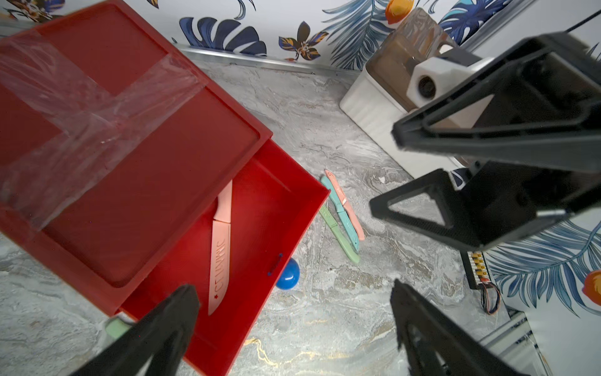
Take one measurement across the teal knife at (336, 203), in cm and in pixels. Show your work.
Real size ≈ 16.8 cm
Opposite edges: (323, 176), (358, 246)
Apparent size = √((358 − 323)² + (246 − 176)²) = 78 px
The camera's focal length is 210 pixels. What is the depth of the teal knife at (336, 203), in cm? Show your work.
Distance from the camera = focal length × real size ÷ apparent size = 210 × 16.8 ÷ 78 = 45.2 cm
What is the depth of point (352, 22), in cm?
53.2
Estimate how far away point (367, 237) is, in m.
0.488
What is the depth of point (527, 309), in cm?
59.1
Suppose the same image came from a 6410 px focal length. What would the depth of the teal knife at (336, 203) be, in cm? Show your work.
Distance from the camera = focal length × real size ÷ apparent size = 6410 × 16.8 ÷ 78 = 1380.6 cm
